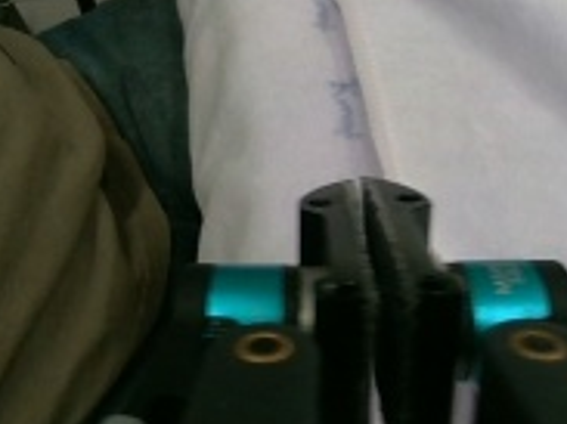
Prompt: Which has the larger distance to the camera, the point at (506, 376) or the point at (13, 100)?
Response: the point at (13, 100)

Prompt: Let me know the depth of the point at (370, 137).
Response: 20.8 cm

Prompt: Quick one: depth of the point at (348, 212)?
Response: 10.9 cm

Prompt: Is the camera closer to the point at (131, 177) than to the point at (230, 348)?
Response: no

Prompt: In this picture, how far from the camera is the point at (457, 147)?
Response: 20.1 cm

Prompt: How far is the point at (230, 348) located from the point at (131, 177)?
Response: 28.0 cm

